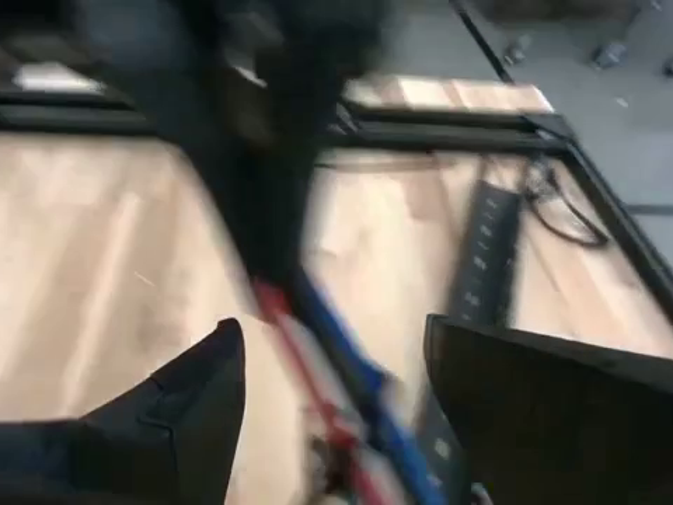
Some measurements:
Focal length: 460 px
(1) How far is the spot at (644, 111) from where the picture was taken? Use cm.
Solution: Close to 256.6 cm.
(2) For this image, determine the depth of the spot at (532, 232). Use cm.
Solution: Around 52.1 cm.
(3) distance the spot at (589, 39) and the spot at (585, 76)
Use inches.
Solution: About 21.6 in, straight-line.
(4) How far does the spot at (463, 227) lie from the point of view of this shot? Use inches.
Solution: Looks like 19.9 in.
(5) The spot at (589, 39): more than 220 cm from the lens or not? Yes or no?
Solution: Yes.
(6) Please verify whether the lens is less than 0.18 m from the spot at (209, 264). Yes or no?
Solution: No.
